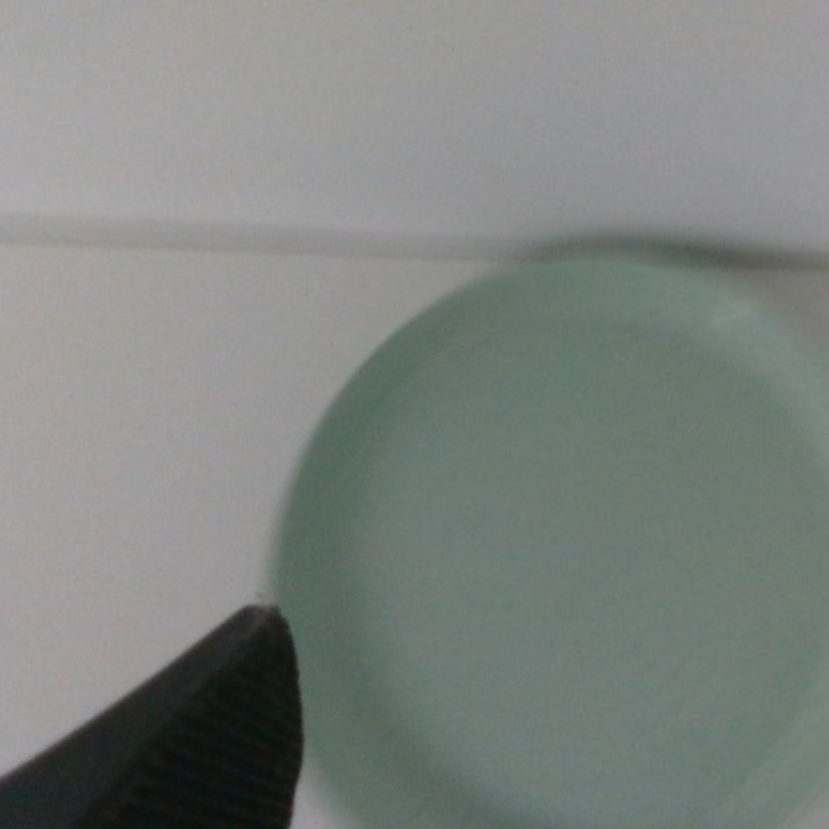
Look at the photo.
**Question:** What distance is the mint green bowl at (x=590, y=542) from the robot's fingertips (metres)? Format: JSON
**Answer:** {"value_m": 0.192}

